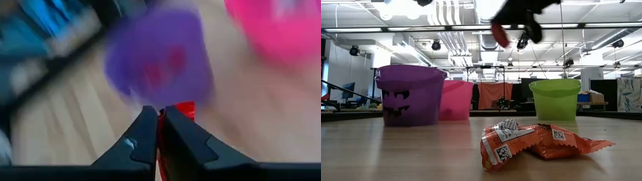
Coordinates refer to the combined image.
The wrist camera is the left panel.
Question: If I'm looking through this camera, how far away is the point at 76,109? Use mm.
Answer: Approximately 465mm.

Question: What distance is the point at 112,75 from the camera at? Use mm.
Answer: Maybe 318mm.

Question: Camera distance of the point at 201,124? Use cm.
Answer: About 33.5cm from the camera.

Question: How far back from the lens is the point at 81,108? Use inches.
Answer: The point at 81,108 sits about 18.1in away.

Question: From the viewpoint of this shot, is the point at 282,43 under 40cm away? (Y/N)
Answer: Y

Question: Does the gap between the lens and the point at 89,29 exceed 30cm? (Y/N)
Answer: Y

